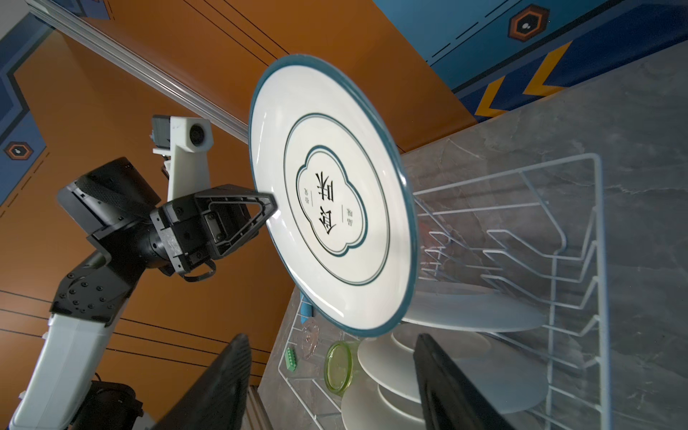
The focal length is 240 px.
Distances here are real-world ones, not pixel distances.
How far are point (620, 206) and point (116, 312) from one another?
0.575m

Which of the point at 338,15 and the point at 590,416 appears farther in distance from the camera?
the point at 338,15

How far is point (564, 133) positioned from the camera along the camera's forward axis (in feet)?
1.105

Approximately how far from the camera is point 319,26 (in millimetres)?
442

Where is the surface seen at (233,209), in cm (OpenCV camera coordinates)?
(-10.9, 0.1, 25.7)

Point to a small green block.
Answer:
(290, 359)

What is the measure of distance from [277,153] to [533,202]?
0.348 metres

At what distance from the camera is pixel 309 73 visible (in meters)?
0.143

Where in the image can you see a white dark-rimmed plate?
(331,194)

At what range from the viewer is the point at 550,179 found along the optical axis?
0.326 meters

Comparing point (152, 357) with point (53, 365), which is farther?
point (152, 357)

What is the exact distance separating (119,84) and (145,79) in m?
0.068

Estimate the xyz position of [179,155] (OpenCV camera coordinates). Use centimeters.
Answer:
(-15.4, -4.9, 23.8)

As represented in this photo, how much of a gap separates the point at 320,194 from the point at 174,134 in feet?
0.523

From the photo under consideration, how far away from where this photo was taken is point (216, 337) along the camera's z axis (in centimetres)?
77.0

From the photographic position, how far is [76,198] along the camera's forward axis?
244 mm

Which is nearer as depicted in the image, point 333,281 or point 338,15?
point 333,281

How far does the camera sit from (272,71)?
0.170 metres

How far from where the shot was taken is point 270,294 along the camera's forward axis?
2.815ft
